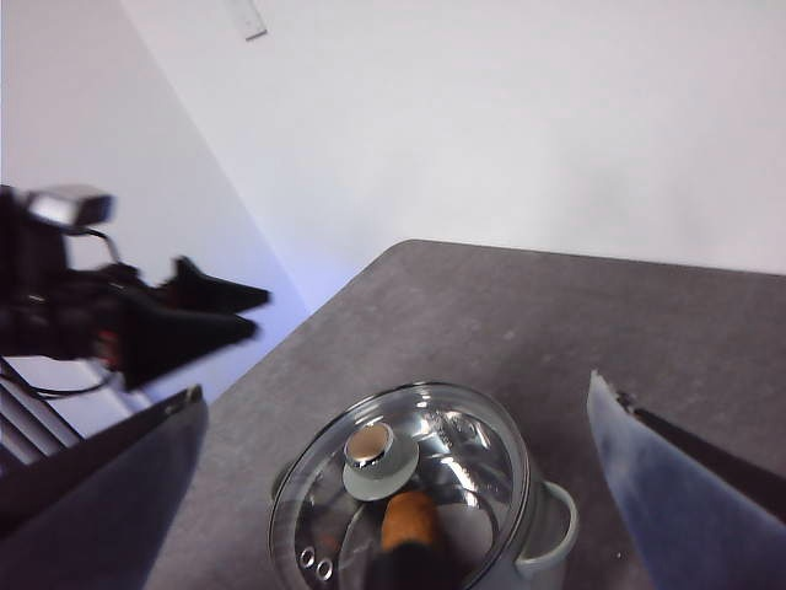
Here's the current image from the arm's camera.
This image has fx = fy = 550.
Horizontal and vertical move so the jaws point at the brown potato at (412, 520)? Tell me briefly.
0.9 cm to the right and 28.3 cm down.
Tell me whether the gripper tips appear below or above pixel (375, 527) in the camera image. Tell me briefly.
The gripper tips appear above pixel (375, 527) in the camera image.
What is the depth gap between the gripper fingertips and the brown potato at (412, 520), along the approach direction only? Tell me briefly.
The brown potato at (412, 520): 26.0 cm.
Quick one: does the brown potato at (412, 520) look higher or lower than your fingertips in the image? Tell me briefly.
The brown potato at (412, 520) is lower in the image.
